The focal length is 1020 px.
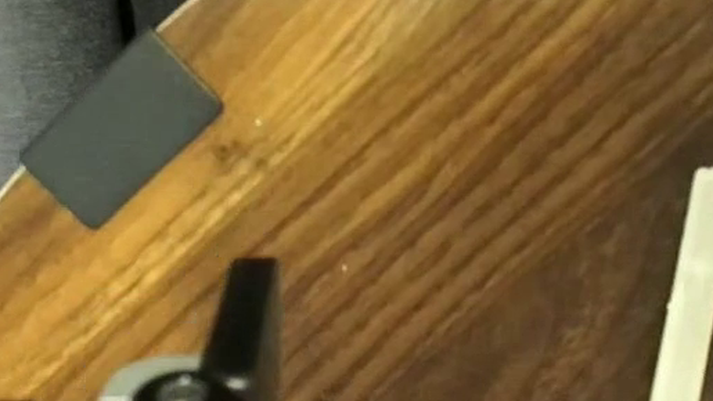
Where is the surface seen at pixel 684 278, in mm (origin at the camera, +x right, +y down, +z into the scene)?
(81, 19, 251)

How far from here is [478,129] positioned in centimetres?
24.8

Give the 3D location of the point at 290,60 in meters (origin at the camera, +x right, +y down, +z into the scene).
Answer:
(-0.016, -0.034, 0.247)

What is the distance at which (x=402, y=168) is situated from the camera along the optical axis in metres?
0.25

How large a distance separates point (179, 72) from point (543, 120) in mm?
90

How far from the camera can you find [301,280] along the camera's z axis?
0.26 meters

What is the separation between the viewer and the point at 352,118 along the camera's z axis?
0.25 m

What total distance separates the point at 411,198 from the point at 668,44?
71 millimetres

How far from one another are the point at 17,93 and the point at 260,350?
91.4cm

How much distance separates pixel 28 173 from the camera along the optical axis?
0.854ft

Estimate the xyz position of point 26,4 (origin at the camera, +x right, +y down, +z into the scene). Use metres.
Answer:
(-0.319, -0.190, 0.981)

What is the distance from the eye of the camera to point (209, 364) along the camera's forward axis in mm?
126

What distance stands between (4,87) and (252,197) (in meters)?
0.79

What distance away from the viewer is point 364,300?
0.26 meters

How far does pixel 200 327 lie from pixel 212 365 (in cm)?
14.8

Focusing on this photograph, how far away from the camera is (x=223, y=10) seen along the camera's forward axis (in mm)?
246

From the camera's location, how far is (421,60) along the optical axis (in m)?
0.24

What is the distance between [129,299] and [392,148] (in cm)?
8.1
